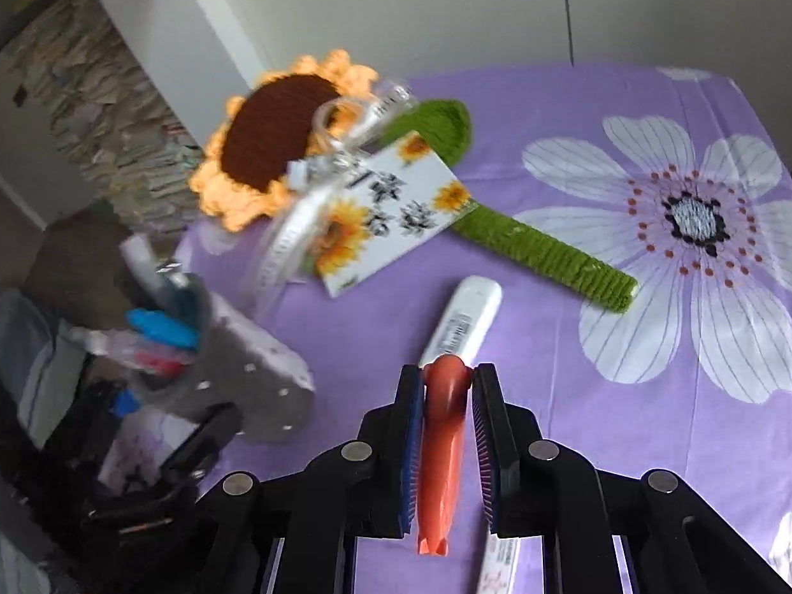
Am I right that the card at (405,195) is wider than 1.9 in? Yes or no?

yes

Along the viewing direction, how far away is the crocheted sunflower at (239,184)? A rough figure will do.

12 in

